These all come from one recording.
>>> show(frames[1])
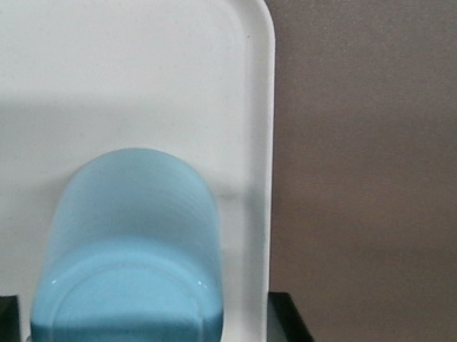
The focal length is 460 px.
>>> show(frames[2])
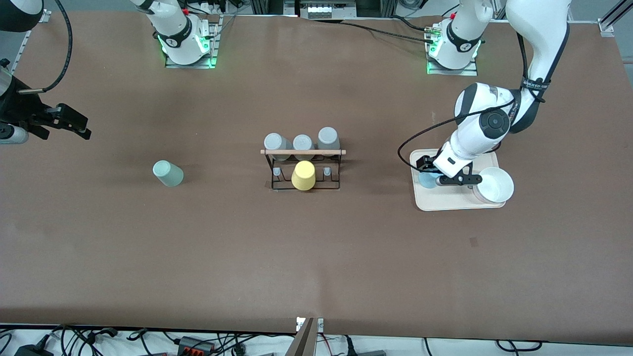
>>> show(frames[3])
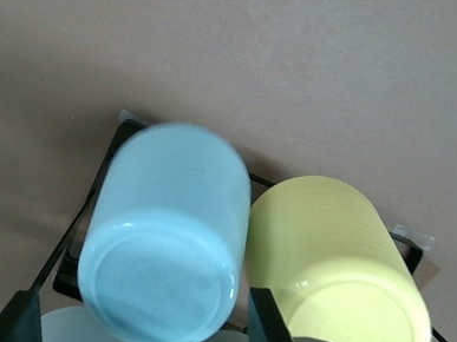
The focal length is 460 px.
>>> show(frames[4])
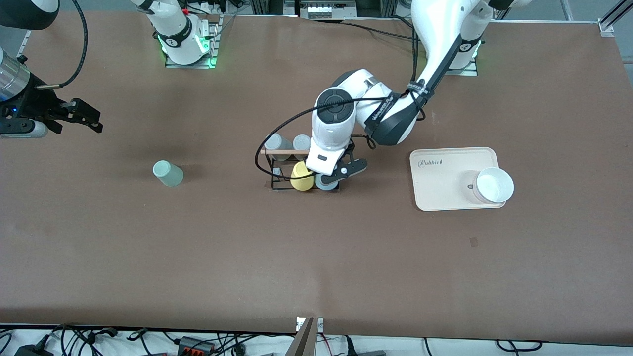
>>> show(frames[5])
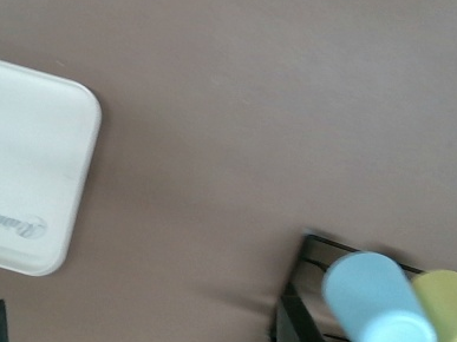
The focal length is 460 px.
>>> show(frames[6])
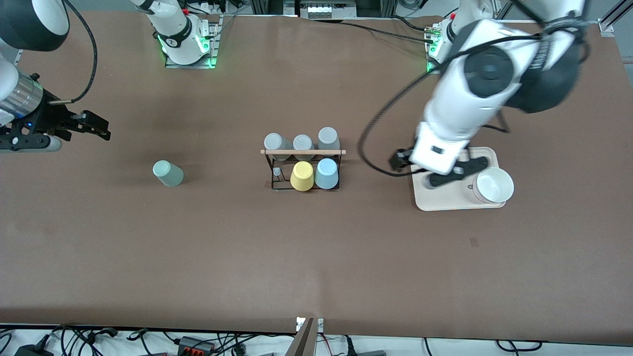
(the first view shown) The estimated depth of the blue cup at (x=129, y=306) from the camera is twelve centimetres.
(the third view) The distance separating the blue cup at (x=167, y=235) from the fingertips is three centimetres.
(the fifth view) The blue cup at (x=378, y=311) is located twenty-eight centimetres from the end effector's fingertips.
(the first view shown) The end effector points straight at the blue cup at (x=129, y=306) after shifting zero centimetres left and two centimetres up.
